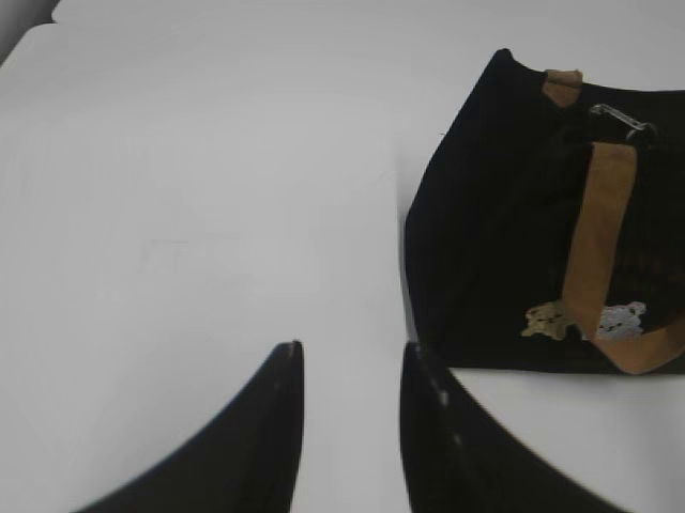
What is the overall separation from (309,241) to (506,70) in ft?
0.780

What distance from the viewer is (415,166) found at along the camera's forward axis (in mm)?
581

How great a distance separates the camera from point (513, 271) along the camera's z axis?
34.6 cm

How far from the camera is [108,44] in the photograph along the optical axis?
2.288 ft

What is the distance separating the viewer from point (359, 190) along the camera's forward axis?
1.788 ft

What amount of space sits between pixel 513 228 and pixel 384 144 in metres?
0.301

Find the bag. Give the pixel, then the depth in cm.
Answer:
(503, 234), 32.9 cm

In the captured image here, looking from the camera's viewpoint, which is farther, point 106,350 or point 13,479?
point 106,350

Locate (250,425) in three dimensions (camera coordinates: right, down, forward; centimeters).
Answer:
(-1.5, 2.9, 8.2)

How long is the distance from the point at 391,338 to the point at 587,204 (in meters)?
0.186

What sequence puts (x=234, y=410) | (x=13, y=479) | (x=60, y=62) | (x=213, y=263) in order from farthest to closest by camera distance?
(x=60, y=62) → (x=213, y=263) → (x=13, y=479) → (x=234, y=410)

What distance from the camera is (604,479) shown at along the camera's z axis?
0.366m

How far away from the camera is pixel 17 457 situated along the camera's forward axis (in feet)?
1.122

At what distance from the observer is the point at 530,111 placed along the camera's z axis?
0.307 m

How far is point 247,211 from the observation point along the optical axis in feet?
1.679

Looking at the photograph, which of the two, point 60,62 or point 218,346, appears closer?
point 218,346

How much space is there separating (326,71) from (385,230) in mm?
294

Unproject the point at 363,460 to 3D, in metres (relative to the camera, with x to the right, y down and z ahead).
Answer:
(0.012, 0.149, 0.360)
